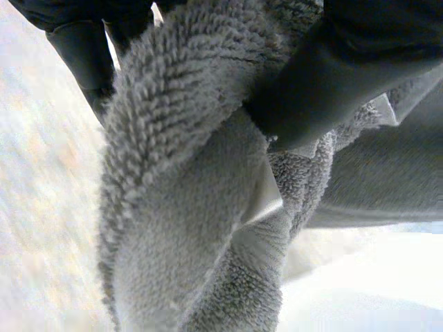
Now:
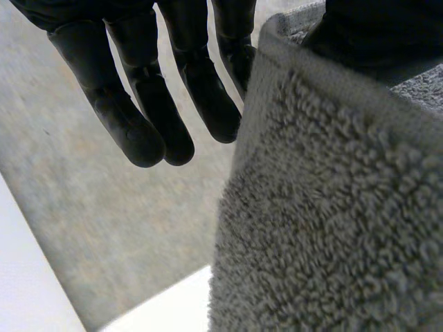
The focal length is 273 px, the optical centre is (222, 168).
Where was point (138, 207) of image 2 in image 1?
[28, 261]
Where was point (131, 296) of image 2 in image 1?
out of view
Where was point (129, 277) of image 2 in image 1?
out of view
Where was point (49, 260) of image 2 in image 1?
out of view
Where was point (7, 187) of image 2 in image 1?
out of view
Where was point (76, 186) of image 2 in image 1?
out of view
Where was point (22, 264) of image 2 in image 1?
out of view
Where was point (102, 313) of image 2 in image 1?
out of view
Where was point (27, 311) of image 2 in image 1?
out of view
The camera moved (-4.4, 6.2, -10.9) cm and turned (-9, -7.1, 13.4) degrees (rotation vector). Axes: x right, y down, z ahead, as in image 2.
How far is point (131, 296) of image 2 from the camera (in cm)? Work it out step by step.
In image 1: out of view, so can't triangulate
Depth by eye ≈ 65.2 cm
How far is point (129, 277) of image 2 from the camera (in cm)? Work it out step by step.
In image 1: out of view, so can't triangulate
Depth by eye ≈ 65.1 cm
